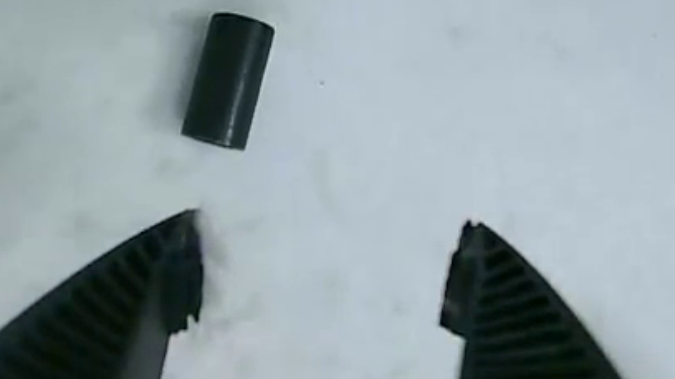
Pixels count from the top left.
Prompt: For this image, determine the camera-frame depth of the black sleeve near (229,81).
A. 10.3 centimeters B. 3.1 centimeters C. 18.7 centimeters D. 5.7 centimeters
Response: C

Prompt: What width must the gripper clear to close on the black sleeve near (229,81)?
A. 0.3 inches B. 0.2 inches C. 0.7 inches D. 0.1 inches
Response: C

